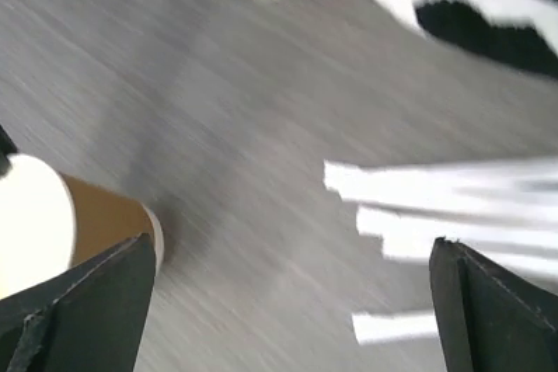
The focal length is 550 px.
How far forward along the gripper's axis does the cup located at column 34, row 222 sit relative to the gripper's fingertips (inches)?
roughly 3 in
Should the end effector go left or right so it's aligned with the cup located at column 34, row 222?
left
